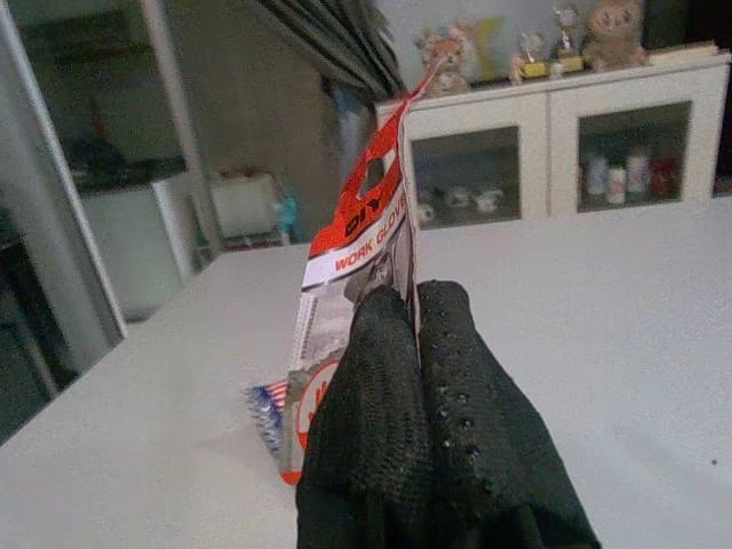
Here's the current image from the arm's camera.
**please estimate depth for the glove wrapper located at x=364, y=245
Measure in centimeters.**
13.8

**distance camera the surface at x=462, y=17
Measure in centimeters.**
113.6

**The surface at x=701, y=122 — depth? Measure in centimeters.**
94.6

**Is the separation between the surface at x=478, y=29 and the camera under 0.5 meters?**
No

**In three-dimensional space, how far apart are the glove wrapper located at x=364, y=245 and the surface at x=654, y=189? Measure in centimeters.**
115.8

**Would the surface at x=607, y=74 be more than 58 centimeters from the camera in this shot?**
Yes

